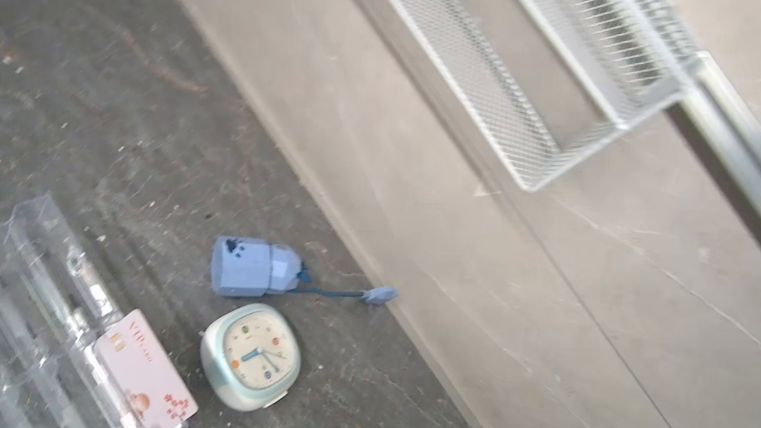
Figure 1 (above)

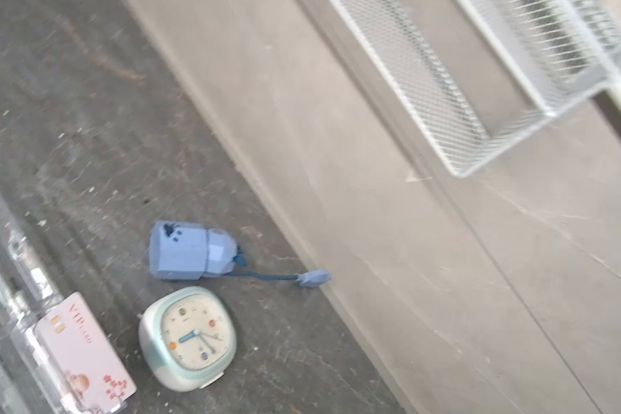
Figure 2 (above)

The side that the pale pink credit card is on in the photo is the left.
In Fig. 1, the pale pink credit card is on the left.
